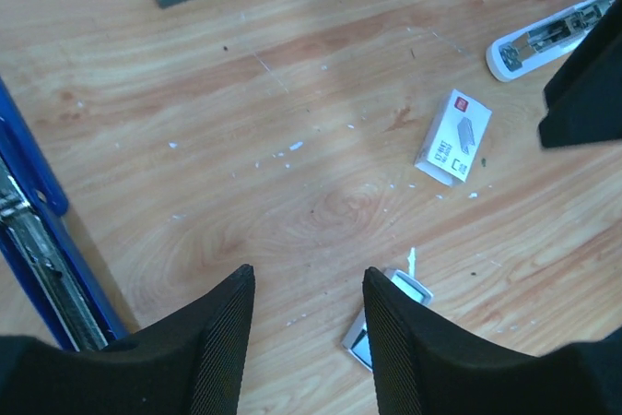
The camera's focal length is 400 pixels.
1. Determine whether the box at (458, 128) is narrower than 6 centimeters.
Yes
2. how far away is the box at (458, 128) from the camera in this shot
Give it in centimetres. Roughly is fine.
25 centimeters
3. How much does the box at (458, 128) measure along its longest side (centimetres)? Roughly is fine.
6 centimeters
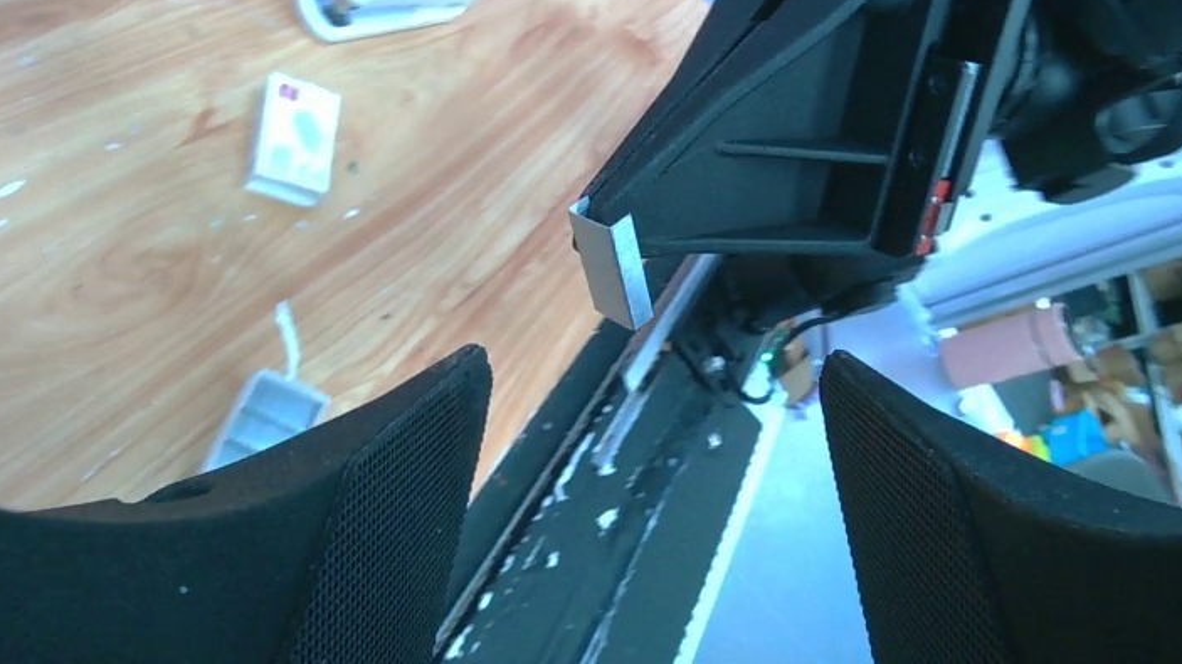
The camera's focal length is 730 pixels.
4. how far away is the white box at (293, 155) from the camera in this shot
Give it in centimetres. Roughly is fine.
32 centimeters
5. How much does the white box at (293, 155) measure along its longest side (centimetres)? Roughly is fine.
6 centimeters
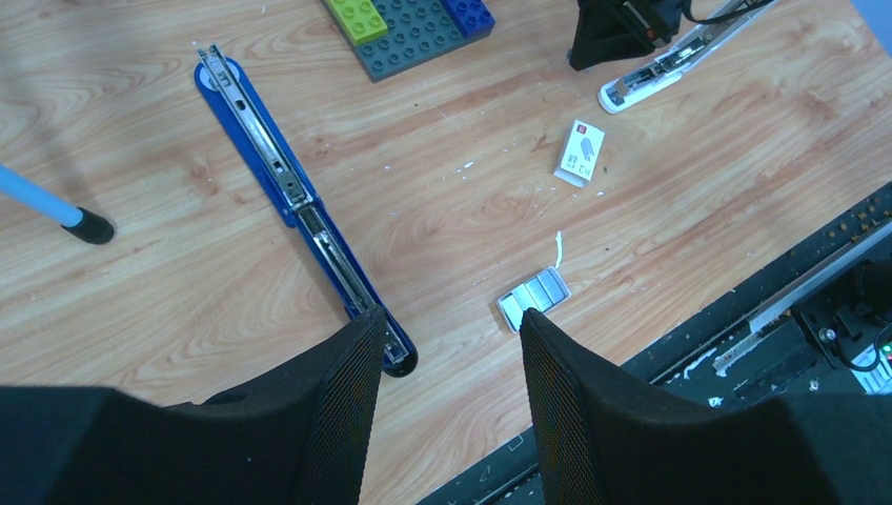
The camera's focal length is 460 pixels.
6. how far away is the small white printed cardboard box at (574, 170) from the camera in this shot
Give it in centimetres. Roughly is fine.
40 centimeters
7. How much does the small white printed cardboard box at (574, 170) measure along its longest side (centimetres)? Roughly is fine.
6 centimeters
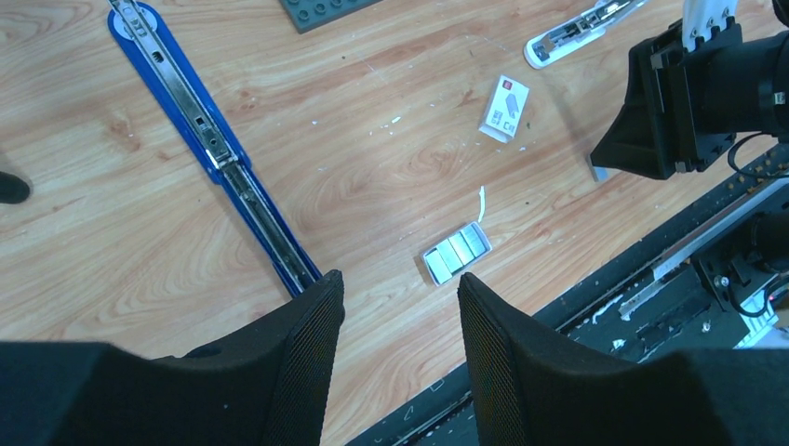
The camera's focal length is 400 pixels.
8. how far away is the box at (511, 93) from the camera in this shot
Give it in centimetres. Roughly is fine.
37 centimeters
